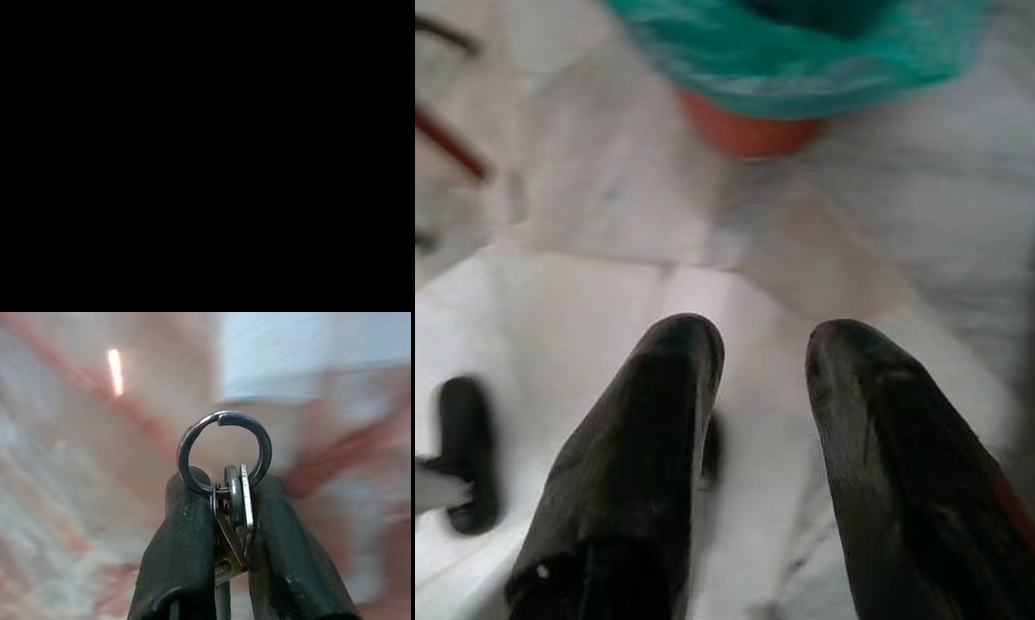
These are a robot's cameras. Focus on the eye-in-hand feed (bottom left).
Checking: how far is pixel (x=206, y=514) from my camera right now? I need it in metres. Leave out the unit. 0.075
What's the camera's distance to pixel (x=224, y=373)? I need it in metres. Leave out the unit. 0.103
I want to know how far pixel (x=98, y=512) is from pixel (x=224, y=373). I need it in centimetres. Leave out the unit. 11.6
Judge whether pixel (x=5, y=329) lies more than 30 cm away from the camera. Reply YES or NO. NO.
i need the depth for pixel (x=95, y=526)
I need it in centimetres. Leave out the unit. 17.8
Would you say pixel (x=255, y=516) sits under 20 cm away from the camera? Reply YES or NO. YES.
